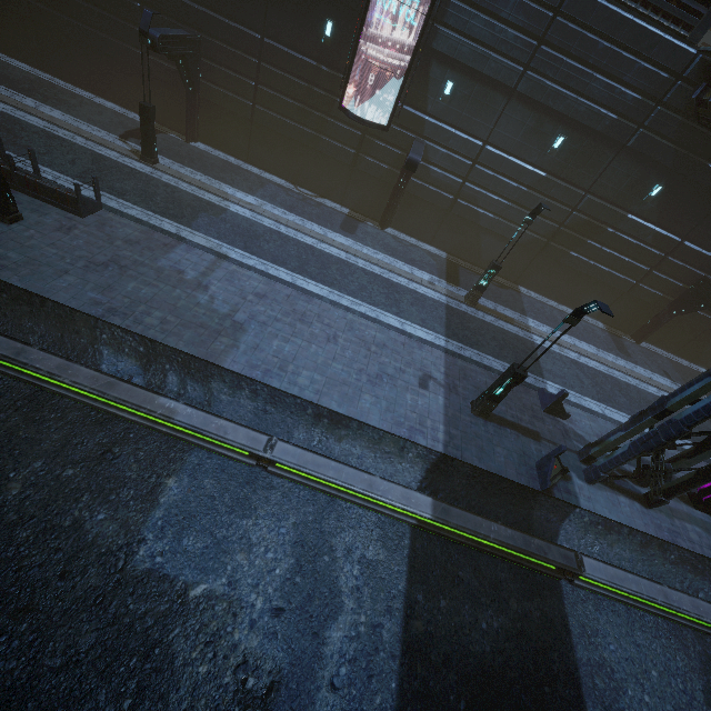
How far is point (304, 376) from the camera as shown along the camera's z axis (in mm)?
11594

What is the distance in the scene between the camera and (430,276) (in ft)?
63.5

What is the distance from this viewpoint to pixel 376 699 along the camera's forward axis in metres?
7.65

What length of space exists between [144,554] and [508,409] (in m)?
12.5

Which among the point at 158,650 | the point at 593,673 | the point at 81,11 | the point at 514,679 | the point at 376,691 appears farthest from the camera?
the point at 81,11

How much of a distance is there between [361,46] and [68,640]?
22.9 m

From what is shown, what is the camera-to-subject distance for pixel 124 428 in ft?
31.6

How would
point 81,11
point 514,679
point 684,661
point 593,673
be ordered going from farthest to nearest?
point 81,11 → point 684,661 → point 593,673 → point 514,679

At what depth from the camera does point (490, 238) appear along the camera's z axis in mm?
21203

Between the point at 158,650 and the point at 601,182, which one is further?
the point at 601,182

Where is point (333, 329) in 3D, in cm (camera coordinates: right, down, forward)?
(-83, -100, 1365)

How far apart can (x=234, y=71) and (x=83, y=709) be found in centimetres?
2408

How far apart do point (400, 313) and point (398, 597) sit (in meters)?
10.6

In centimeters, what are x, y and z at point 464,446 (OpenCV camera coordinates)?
(367, 304, 1192)

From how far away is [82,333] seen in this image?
10508 mm

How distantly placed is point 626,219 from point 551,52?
29.8 feet

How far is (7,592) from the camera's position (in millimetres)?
6855

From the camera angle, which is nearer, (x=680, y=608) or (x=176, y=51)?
(x=680, y=608)

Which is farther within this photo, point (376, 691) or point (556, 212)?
point (556, 212)

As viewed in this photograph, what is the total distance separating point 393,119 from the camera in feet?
59.4

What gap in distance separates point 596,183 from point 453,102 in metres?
8.45

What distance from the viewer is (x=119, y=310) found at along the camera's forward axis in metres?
10.8

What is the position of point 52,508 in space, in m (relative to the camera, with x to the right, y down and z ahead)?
(-6.78, 3.42, 7.96)
